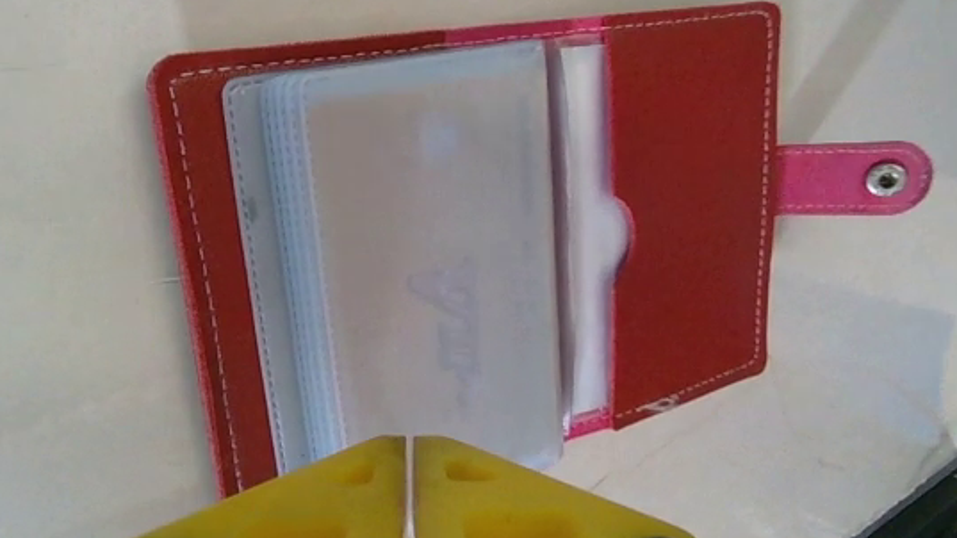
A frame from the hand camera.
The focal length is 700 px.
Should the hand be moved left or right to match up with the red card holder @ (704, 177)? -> right
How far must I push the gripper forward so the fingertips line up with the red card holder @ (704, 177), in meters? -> 0.095 m
